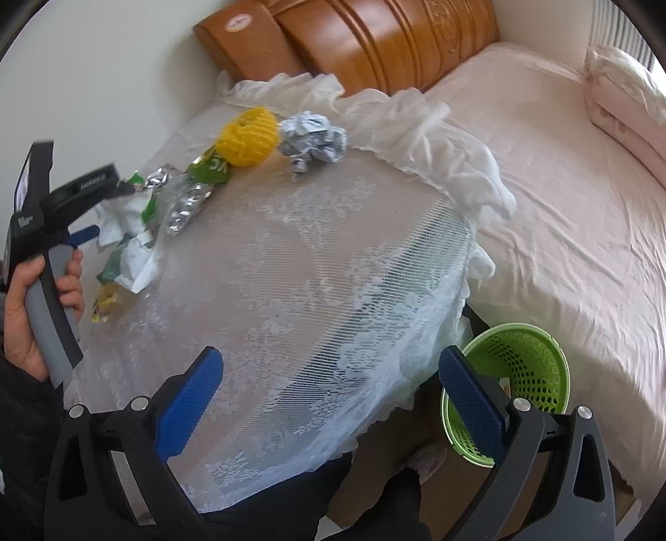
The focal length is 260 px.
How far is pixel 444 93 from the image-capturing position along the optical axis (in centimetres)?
67.9

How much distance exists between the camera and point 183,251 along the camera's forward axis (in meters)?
0.273

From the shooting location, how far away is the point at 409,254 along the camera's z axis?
0.650 ft

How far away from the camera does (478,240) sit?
0.490m

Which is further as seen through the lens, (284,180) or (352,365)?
(284,180)

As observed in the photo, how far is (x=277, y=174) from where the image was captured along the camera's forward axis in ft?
0.888

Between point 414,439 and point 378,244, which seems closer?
point 378,244

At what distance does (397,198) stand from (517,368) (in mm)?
589

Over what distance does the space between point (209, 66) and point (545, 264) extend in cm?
86.0

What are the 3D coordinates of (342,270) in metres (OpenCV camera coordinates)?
(0.007, 0.000, 0.203)

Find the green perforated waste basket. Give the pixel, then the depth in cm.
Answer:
[522,370], 47.6 cm

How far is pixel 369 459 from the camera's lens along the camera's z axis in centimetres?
80.3

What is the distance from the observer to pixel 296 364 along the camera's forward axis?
0.610 ft

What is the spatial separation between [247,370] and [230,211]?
17.1cm

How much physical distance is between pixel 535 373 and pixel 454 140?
524mm

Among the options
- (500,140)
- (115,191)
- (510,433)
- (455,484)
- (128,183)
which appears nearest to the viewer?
(510,433)

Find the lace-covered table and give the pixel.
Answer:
(331, 259)

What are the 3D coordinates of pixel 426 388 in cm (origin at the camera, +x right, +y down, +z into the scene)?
(26.4, 33.1, 65.2)

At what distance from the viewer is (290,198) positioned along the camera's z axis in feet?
0.818
